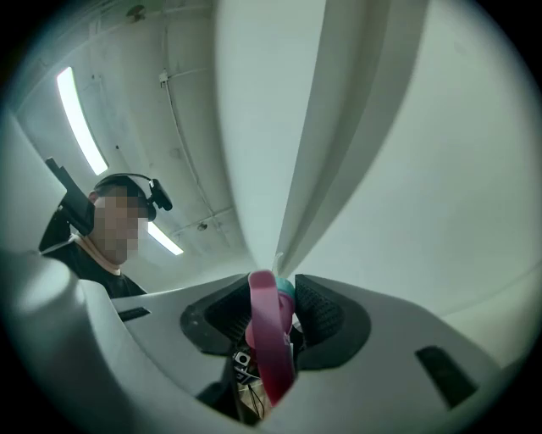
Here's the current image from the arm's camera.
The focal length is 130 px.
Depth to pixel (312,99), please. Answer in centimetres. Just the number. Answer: 24.9
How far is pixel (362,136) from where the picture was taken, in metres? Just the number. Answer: 0.320
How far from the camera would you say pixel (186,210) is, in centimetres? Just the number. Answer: 233.2
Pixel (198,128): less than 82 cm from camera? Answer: nope
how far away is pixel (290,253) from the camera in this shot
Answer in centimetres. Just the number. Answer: 119.0
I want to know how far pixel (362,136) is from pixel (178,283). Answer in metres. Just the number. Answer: 4.466
